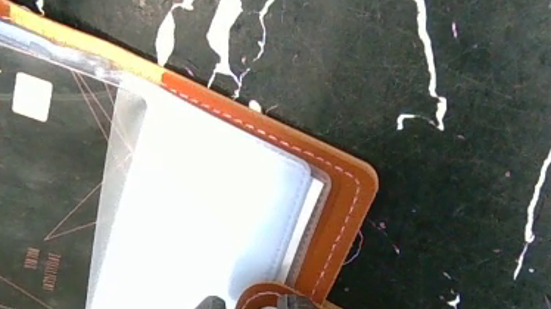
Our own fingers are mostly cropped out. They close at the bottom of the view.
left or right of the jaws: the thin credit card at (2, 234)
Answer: left
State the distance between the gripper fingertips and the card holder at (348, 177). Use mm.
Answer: about 42 mm
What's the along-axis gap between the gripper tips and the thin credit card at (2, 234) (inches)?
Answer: about 1.0 in
